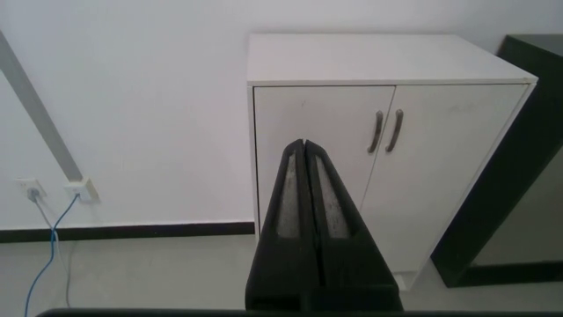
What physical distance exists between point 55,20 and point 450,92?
887 mm

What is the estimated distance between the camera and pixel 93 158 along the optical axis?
92.3cm

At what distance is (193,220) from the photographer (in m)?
1.168

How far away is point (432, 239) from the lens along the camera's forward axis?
883mm

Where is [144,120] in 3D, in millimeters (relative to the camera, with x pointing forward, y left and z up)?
(851, 405, 125)

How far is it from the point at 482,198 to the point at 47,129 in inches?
51.58

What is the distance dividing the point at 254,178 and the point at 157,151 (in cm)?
46.9

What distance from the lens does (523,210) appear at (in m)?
0.801

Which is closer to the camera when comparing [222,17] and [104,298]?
[222,17]

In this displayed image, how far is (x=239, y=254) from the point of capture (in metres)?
1.139

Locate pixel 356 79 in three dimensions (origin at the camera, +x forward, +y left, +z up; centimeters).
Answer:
(50.3, -13.3, 14.5)

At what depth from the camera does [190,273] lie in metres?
1.085

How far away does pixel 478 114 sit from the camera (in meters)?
0.582

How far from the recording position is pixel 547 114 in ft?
2.202

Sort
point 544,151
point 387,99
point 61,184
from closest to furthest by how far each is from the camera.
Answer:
1. point 387,99
2. point 544,151
3. point 61,184

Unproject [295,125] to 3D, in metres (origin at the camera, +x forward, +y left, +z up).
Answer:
(0.551, -0.027, 0.071)

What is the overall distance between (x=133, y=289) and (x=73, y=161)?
1.638ft

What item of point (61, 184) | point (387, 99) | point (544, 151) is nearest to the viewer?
point (387, 99)

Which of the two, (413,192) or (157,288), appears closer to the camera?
(413,192)

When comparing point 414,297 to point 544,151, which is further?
point 414,297

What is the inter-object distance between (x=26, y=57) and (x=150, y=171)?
0.440 meters

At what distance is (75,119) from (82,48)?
0.223 metres

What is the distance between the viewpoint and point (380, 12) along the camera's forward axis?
71.4 centimetres
